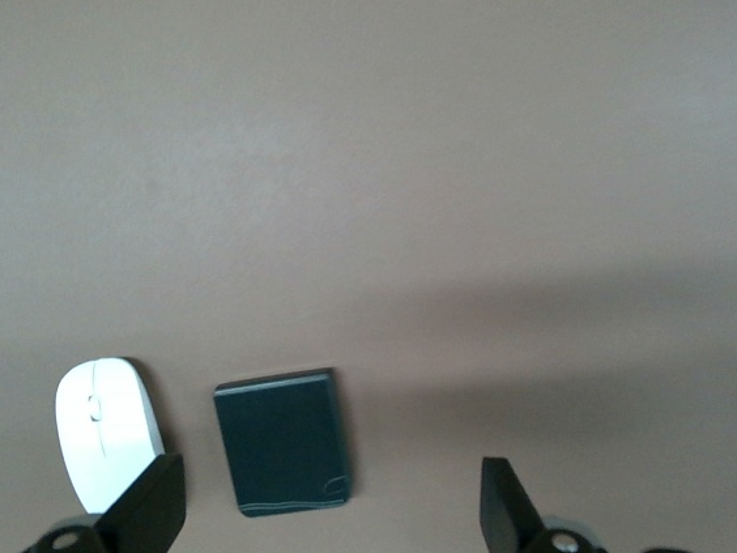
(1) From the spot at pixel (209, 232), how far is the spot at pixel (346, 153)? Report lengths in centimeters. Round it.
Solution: 9 cm
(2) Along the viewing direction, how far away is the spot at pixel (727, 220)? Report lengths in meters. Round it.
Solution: 0.28 m
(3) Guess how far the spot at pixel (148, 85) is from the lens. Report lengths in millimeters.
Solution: 299 mm
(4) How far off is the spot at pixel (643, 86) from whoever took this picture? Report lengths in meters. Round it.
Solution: 0.28 m
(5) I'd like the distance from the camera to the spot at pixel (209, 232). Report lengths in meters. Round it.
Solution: 0.31 m
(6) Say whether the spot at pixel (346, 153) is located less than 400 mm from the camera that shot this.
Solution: Yes
